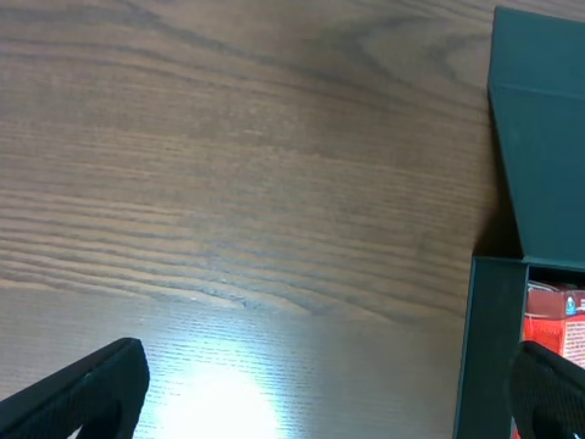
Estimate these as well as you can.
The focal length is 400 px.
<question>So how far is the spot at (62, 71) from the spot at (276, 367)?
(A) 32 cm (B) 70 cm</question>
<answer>A</answer>
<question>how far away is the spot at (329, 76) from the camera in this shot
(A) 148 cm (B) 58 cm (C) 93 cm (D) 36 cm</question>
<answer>D</answer>
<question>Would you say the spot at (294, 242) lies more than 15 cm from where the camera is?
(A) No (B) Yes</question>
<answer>B</answer>
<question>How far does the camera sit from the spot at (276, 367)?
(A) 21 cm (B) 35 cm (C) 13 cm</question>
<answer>B</answer>
